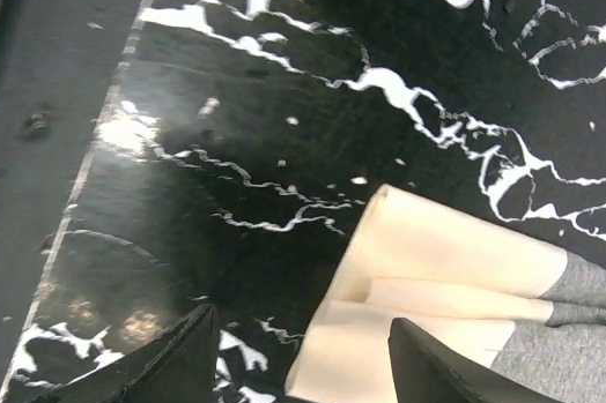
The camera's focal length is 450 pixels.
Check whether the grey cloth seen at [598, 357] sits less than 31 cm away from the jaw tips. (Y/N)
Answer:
Y.
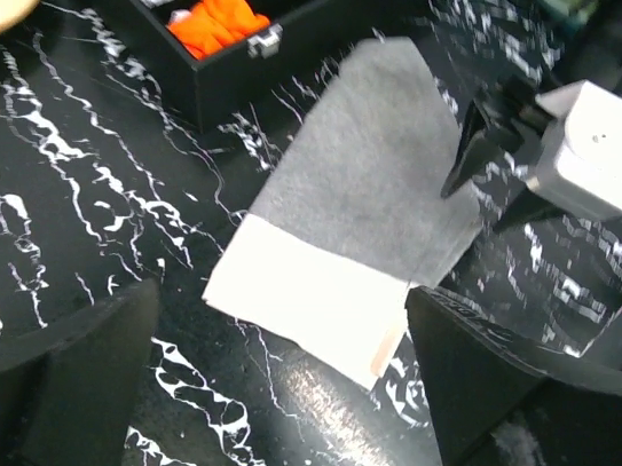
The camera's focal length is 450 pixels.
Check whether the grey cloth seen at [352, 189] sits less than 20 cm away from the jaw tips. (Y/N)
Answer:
N.
